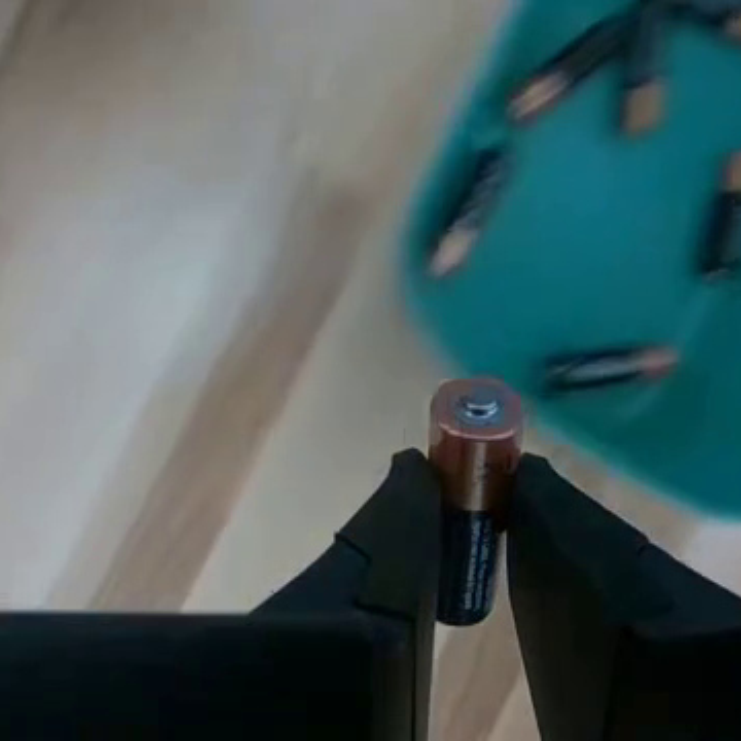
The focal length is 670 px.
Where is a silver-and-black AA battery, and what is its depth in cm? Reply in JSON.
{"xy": [476, 414], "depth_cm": 9.3}
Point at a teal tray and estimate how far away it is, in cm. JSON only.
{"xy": [577, 280], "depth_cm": 25.4}
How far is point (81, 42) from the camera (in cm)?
21.2
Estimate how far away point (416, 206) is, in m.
0.240
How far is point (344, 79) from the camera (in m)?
0.231
